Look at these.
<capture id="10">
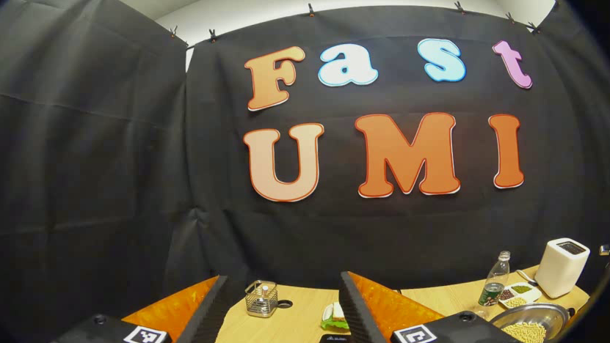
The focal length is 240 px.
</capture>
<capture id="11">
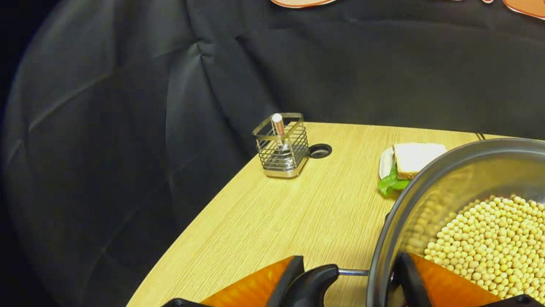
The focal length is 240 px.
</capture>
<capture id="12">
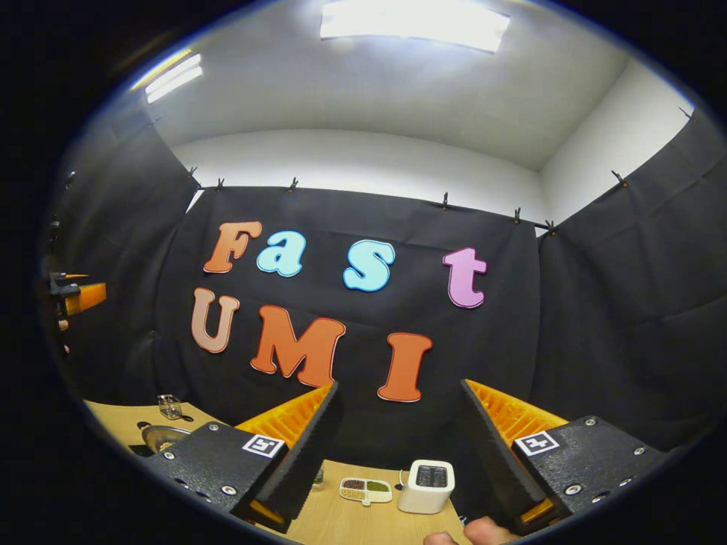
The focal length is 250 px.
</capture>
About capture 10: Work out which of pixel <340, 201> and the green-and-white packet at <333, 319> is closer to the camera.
The green-and-white packet at <333, 319>
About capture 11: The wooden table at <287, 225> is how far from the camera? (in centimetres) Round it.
Approximately 31 centimeters
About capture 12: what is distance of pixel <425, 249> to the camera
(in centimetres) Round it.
Approximately 101 centimeters
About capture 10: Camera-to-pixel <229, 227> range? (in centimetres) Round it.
Approximately 89 centimeters
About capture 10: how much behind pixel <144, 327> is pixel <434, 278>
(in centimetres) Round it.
Approximately 60 centimeters
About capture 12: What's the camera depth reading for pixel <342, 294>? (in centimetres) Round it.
Approximately 95 centimeters
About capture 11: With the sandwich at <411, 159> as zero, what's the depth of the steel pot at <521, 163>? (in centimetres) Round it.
Approximately -21 centimeters
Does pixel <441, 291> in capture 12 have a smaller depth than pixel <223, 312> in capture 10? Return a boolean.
False
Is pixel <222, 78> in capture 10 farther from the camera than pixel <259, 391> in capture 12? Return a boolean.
True
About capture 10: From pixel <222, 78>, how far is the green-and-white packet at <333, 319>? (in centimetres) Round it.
Approximately 116 centimeters
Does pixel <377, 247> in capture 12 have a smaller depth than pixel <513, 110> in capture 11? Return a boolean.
False
